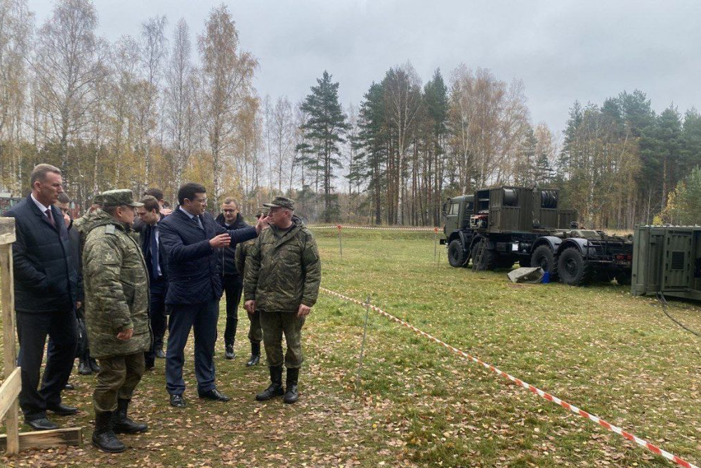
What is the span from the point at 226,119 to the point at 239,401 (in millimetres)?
24857

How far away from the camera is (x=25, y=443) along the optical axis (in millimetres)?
3447

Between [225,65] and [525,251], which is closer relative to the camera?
[525,251]

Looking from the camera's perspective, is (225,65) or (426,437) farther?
(225,65)

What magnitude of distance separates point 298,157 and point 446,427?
40.3 metres

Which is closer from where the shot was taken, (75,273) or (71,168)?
(75,273)

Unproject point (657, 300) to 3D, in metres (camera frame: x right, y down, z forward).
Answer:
(7.21, 1.56, 11.06)

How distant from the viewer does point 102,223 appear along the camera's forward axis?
3.53 metres

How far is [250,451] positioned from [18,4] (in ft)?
104

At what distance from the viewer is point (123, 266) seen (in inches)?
140

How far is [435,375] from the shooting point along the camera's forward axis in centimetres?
546

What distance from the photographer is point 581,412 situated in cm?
408

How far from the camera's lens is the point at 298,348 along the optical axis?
470cm

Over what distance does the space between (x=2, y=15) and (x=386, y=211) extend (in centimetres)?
3273

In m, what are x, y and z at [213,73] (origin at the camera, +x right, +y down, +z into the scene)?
(-8.02, -9.38, 27.34)

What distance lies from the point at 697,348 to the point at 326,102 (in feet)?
127

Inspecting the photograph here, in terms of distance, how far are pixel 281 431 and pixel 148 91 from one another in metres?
27.6

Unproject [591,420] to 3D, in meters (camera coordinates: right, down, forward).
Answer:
(2.12, 1.64, 4.15)

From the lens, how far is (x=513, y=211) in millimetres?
15630

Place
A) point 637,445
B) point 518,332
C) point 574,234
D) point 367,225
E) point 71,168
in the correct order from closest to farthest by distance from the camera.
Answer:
point 637,445 < point 518,332 < point 574,234 < point 71,168 < point 367,225

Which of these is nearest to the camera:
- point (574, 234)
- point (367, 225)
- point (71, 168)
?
point (574, 234)

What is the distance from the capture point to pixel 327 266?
16.9 meters

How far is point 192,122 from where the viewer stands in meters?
27.7
